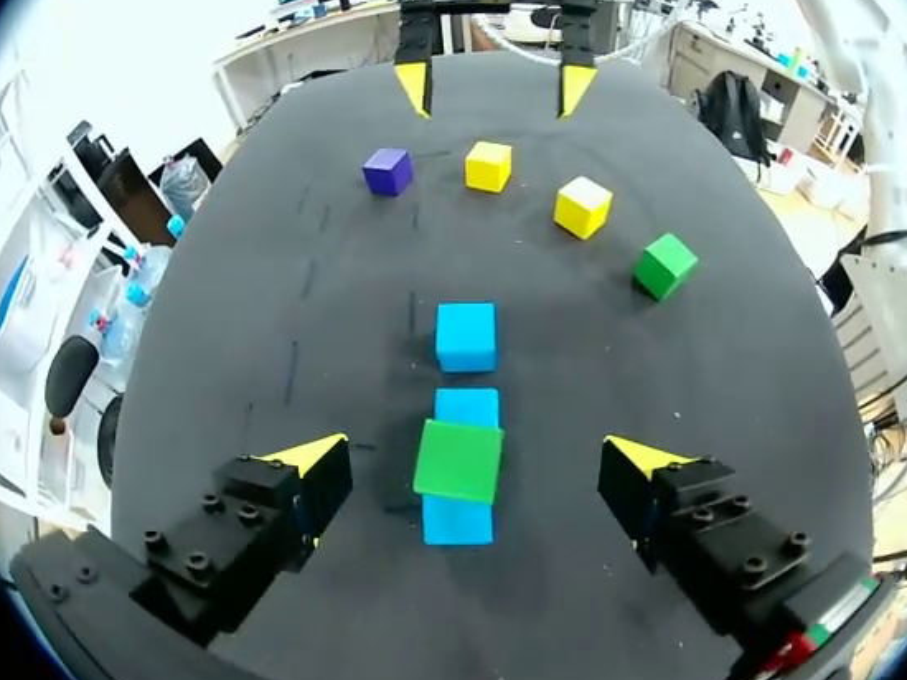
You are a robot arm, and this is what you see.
Q: If fog creeps into the image from the top edge, which of the purple cube at [386, 170] or the blue cube at [464, 327] is swallowed first?
A: The purple cube.
Q: Which of the blue cube at [464, 327] or the green cube at [460, 456] leaves more empty space between itself and the top of the image?
A: The green cube.
Q: If objects in the photo were listed from top to bottom, which of the green cube at [460, 456] or the purple cube at [386, 170] would come later?
A: The green cube.
